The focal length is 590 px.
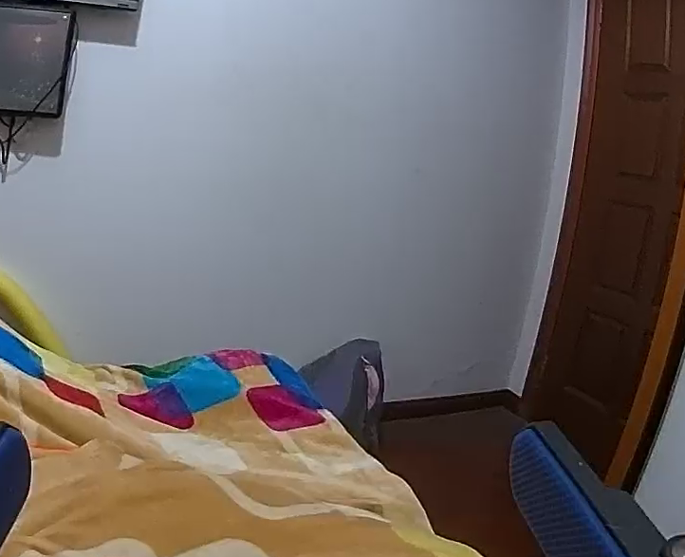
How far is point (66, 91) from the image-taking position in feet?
4.488

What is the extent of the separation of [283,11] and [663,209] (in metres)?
1.430

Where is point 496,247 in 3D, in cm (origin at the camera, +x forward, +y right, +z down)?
(222.6, 60.4, -11.9)

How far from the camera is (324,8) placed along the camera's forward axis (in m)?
1.656

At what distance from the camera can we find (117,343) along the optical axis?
161.8 centimetres

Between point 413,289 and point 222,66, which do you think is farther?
point 413,289

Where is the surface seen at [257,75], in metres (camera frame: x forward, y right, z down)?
(1.617, -0.239, -0.592)

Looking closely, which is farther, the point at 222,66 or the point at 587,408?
the point at 587,408

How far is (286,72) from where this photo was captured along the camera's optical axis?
1652mm

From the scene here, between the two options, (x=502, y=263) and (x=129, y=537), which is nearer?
(x=129, y=537)

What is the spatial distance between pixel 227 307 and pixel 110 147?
1.967 ft

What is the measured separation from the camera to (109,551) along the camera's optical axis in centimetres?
45.0

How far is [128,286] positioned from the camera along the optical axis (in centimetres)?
159.4

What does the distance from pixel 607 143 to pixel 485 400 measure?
116.6 cm

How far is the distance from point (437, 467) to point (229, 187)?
45.14 inches

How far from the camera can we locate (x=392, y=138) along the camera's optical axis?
1879mm

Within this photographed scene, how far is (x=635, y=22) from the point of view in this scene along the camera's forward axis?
6.159 ft

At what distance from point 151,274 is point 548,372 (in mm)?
1603

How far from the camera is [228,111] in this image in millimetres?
1603

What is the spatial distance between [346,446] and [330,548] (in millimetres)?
383

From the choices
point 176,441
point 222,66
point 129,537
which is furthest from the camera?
point 222,66

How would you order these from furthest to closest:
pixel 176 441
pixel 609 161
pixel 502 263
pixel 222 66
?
pixel 502 263
pixel 609 161
pixel 222 66
pixel 176 441

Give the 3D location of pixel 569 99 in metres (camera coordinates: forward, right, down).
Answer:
(2.188, 0.946, -0.718)
